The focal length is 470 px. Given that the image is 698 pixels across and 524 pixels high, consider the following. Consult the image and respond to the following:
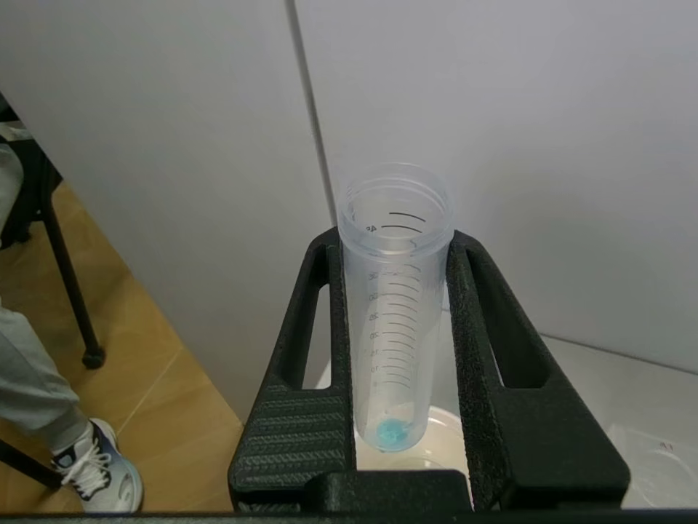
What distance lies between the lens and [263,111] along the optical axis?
13.11 inches

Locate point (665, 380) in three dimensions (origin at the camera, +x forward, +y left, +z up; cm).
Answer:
(33.3, -23.0, -8.6)

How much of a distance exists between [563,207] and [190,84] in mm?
277

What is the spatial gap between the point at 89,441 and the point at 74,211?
3.784ft

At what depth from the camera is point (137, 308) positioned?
1.508 metres

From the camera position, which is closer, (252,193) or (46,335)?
(252,193)

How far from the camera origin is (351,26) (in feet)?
0.833

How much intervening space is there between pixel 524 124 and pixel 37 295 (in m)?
1.799

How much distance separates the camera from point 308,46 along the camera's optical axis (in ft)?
0.900

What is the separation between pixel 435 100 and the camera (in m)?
0.266

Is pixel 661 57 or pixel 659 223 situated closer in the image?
pixel 661 57

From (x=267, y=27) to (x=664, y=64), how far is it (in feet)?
0.690

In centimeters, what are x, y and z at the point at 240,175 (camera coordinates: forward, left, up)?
(40.7, 9.4, 7.4)

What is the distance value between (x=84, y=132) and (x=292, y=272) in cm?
26.2

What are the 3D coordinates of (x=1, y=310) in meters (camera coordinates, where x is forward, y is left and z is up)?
(0.930, 0.685, -0.095)

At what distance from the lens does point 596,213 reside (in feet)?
0.905

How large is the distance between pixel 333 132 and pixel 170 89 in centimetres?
14.5

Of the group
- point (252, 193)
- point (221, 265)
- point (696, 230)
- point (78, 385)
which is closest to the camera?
point (696, 230)

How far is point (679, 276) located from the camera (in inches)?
11.16

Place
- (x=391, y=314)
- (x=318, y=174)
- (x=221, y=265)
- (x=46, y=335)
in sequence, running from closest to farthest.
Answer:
(x=391, y=314)
(x=318, y=174)
(x=221, y=265)
(x=46, y=335)

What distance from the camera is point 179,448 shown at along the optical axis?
1169 millimetres

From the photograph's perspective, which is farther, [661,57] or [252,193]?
[252,193]

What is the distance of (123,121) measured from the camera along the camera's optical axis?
436 mm
